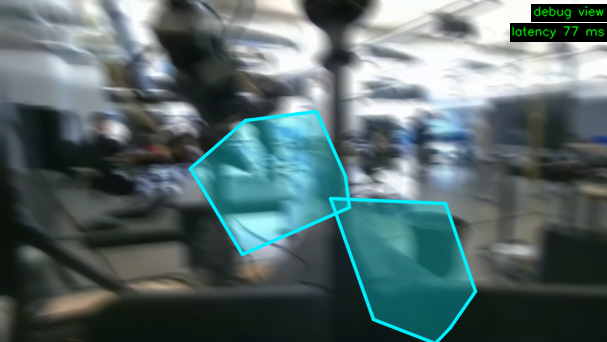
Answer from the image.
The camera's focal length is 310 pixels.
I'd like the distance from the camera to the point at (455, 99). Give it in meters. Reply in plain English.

I'd estimate 5.31 m.

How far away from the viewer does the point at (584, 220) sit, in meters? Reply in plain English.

Estimated at 2.31 m.

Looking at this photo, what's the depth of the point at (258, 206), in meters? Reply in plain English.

1.15 m from the camera.

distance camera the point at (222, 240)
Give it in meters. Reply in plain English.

Its depth is about 0.68 m.

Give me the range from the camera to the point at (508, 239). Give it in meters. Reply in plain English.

Its depth is about 3.08 m.

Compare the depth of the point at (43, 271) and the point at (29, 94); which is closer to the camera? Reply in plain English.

The point at (43, 271) is closer.

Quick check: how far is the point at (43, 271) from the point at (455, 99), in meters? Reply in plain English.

approx 5.77 m

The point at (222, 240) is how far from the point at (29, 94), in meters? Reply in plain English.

I get 5.34 m.

